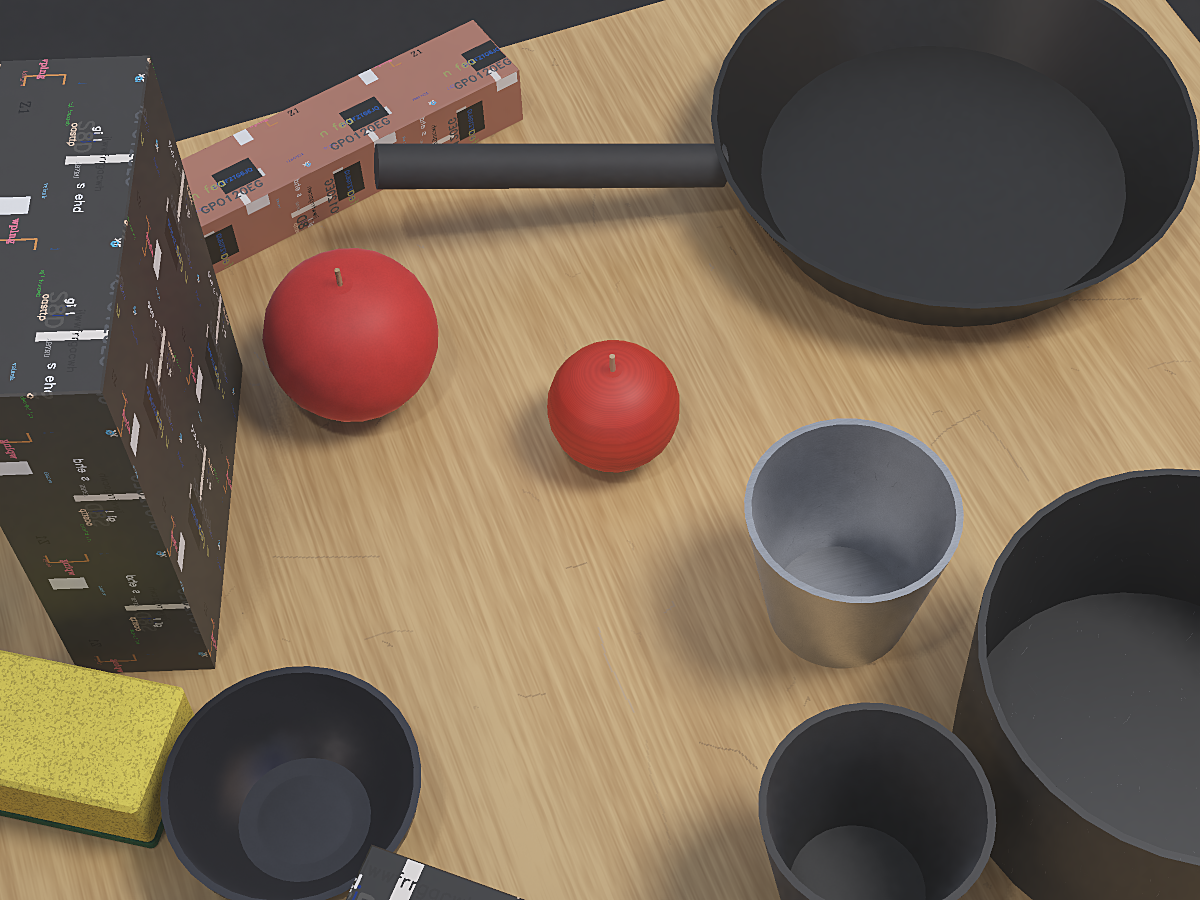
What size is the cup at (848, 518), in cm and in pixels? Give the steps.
Physical span ≈ 10.3 cm
Edge pixels: (776, 633), (904, 432)
Span in pixels = √((904 − 776)² + (633 − 432)²) = 238 px
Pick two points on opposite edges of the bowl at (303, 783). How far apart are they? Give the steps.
Physical span ≈ 10.3 cm
Edge pixels: (162, 783), (420, 783)
Span in pixels = 420 − 162 = 258 px
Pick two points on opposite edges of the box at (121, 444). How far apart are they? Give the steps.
Physical span ≈ 26.3 cm
Edge pixels: (121, 57), (121, 672)
Span in pixels = 672 − 57 = 615 px
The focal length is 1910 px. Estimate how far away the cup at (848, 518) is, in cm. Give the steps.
Distance = focal length × physical span / span in pixels = 1910 × 10.3 / 238 = 82.7 cm
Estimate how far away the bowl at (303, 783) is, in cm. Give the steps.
Distance = focal length × physical span / span in pixels = 1910 × 10.3 / 258 = 76.3 cm
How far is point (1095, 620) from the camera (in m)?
0.833
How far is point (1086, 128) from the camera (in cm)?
99.6
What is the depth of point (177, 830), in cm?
75.5
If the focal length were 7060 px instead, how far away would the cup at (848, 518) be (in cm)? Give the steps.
Distance = focal length × physical span / span in pixels = 7060 × 10.3 / 238 = 305.5 cm
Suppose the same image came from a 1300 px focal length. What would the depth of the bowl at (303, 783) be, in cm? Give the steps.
Distance = focal length × physical span / span in pixels = 1300 × 10.3 / 258 = 51.9 cm
